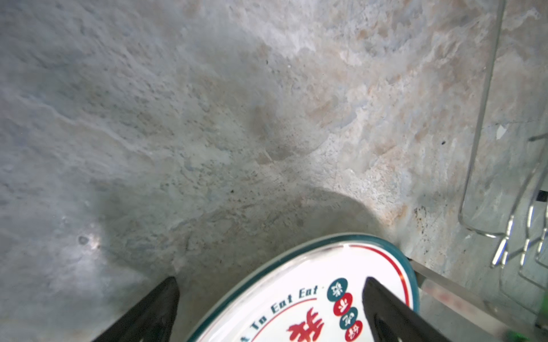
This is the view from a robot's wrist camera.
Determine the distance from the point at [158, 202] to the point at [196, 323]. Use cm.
6.8 cm
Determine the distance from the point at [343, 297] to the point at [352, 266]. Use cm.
2.7 cm
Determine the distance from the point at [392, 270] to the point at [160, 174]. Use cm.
15.7 cm
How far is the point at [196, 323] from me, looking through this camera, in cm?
10.6 cm
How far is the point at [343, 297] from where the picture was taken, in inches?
5.4 in
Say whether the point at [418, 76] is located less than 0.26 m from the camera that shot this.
yes
